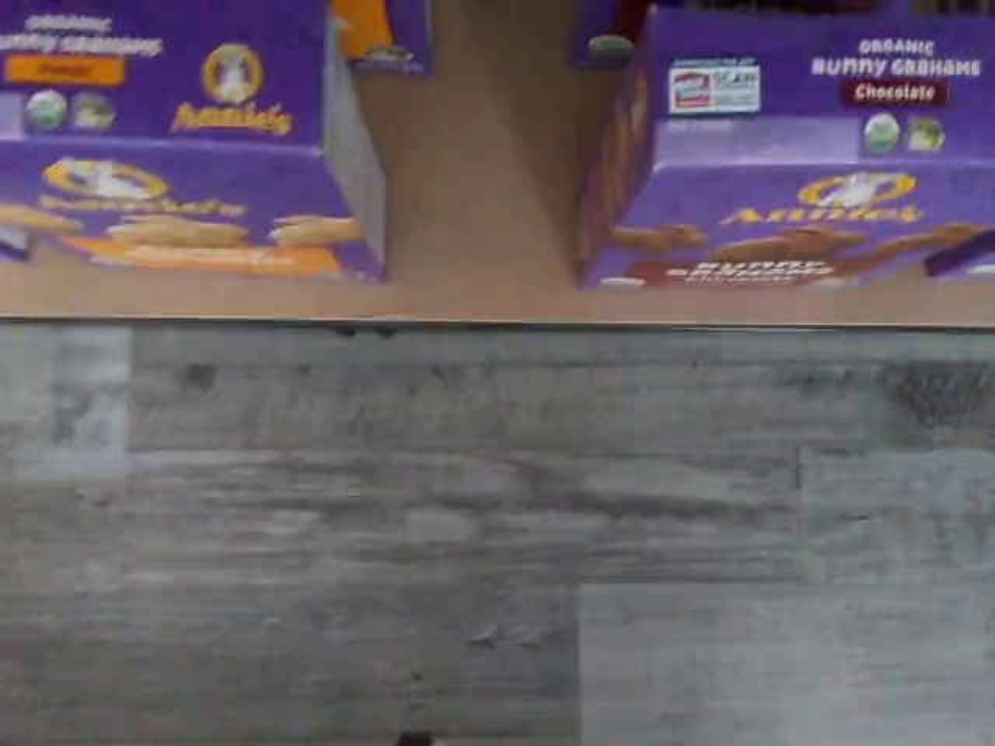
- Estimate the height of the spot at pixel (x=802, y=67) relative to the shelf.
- Around 202 mm.
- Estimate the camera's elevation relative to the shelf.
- Around 458 mm.
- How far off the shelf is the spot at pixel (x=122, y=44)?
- Around 199 mm.
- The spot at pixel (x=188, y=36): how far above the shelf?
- Around 199 mm.
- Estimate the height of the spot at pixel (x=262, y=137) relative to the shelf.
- Around 199 mm.
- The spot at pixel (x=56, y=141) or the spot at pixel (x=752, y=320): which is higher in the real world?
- The spot at pixel (x=56, y=141).
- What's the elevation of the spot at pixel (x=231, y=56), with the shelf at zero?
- Around 199 mm.
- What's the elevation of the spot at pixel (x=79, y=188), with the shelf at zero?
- Around 161 mm.
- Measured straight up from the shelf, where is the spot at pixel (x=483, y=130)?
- Around 0 mm.
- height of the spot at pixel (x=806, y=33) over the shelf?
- Around 202 mm.
